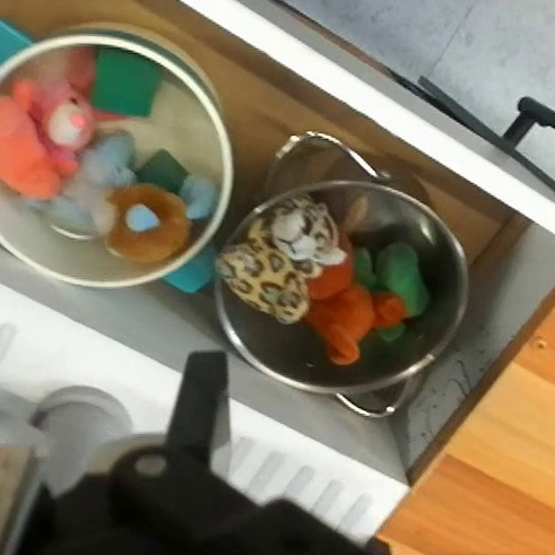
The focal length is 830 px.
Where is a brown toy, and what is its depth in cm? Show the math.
Location: (146, 235)
Edge pixels: (146, 266), (153, 186)
Size in the image = √((153 − 146)² + (266 − 186)²) = 80 px
True size ≈ 3.9 cm
Distance from the camera = focal length × true size / size in the image = 830 × 3.9 / 80 = 40.5 cm
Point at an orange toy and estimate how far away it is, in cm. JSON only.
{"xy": [344, 320], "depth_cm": 43.8}
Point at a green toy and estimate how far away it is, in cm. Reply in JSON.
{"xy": [402, 272], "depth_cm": 45.7}
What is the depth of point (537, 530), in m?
0.45
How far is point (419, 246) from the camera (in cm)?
45.6
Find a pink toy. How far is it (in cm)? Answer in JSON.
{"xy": [18, 140], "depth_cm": 38.3}
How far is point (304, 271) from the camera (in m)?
0.41
